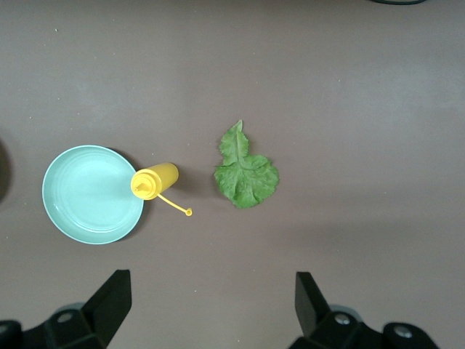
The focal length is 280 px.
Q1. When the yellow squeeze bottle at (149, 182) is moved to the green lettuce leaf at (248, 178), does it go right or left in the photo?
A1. Right.

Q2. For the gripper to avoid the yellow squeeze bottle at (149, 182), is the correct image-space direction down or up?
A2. Down.

